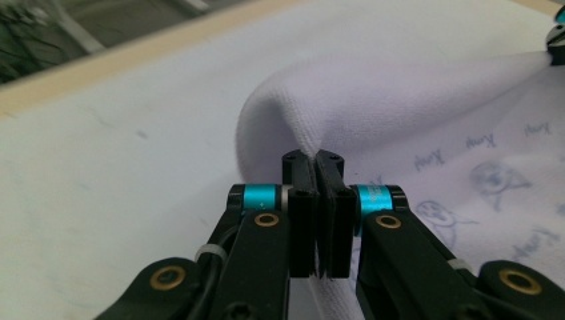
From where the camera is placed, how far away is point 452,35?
0.37 meters

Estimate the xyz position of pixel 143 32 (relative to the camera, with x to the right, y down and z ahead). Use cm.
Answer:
(-69.2, -63.4, 143.6)

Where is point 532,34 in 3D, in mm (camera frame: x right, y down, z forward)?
(328, -164, 375)

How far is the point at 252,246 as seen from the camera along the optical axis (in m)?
0.06

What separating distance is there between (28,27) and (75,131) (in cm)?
172.6

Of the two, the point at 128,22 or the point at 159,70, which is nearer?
the point at 159,70

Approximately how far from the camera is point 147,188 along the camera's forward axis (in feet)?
0.70

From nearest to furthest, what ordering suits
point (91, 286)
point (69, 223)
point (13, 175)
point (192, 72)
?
point (91, 286)
point (69, 223)
point (13, 175)
point (192, 72)

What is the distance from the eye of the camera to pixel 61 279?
174mm

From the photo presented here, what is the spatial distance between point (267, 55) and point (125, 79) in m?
0.15

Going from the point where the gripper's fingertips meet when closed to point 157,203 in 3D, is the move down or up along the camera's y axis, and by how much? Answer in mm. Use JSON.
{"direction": "down", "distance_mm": 25}

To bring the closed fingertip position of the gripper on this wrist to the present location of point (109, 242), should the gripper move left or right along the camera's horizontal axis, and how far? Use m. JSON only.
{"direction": "left", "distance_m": 0.123}

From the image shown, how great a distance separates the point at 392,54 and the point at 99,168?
32.4 centimetres

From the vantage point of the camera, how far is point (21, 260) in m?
0.18

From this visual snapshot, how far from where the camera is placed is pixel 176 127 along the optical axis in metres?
0.25

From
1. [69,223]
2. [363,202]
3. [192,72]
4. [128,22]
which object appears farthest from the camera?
[128,22]

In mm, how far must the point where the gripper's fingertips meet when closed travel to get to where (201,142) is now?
152

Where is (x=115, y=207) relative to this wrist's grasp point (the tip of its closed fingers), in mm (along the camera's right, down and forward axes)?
(-128, 27, 91)

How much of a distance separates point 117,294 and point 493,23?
1.702ft

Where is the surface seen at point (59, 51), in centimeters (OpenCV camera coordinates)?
(-102.1, -49.6, 131.5)

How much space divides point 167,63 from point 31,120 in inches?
5.18

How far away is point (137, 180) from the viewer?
0.712 feet

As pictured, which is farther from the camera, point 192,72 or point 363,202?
point 192,72

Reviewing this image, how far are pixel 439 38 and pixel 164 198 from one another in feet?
1.23

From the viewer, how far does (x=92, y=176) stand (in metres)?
0.22

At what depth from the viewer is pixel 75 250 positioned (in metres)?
0.18

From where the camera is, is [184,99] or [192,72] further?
[192,72]
